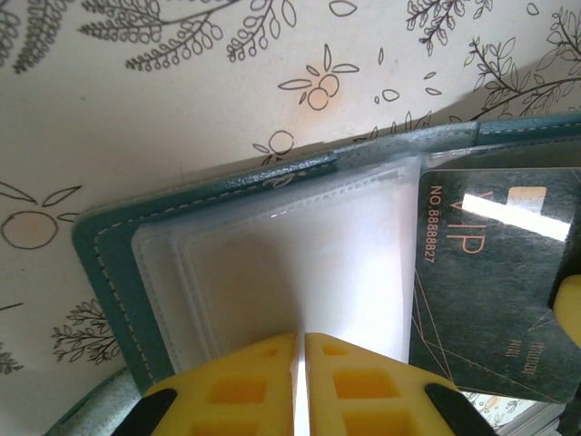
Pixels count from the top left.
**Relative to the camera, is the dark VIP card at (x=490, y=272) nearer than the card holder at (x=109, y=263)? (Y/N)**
N.

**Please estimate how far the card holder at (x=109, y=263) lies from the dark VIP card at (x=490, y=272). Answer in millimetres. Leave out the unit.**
96

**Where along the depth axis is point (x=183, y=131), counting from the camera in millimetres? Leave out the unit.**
70

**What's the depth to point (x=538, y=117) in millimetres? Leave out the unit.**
92

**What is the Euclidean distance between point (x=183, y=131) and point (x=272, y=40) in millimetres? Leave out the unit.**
25

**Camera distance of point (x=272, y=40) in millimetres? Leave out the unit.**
71

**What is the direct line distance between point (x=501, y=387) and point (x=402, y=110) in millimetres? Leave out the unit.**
97

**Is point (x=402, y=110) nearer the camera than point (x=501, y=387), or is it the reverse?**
point (x=402, y=110)

